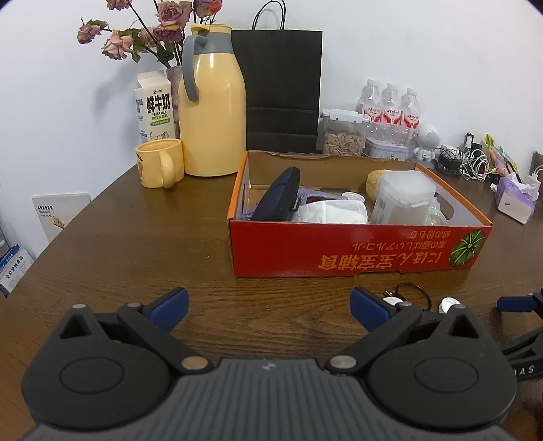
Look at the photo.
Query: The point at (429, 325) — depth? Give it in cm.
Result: about 7.7 centimeters
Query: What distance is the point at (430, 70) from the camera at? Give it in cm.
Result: about 54.5 centimeters
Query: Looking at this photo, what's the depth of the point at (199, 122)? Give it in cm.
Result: about 43.3 centimeters
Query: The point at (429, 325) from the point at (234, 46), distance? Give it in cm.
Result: about 62.9 centimeters
